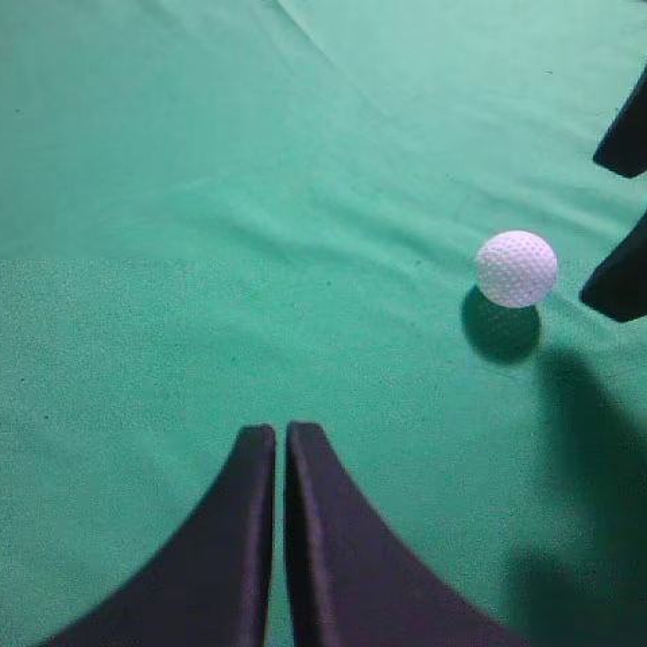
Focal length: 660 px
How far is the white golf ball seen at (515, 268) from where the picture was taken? In this image, the depth of the white golf ball seen at (515, 268) is roughly 0.320 m.
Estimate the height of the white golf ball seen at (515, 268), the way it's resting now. The white golf ball seen at (515, 268) stands 0.038 m high.
